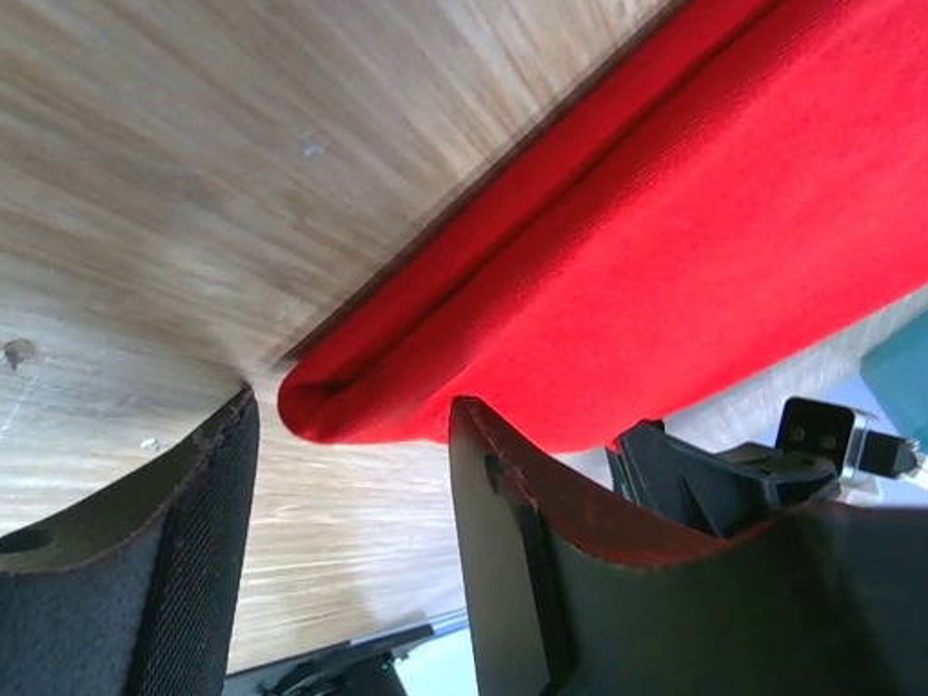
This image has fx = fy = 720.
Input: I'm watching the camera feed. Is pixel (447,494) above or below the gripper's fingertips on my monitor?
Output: below
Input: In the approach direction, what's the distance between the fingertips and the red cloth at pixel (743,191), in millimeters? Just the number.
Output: 42
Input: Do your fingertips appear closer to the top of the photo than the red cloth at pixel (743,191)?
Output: no
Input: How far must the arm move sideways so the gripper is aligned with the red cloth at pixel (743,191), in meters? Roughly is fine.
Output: right: 0.09
